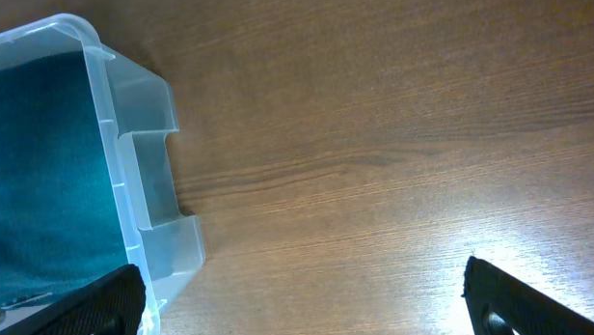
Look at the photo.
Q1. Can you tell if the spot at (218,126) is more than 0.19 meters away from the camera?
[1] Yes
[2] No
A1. [1]

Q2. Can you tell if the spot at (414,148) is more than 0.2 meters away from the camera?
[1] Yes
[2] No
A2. [1]

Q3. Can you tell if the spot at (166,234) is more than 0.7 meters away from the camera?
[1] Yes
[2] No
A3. [2]

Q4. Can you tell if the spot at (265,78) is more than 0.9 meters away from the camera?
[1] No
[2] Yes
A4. [1]

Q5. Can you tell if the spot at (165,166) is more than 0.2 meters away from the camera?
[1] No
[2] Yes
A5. [2]

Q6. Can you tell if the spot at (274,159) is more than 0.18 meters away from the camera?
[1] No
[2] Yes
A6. [2]

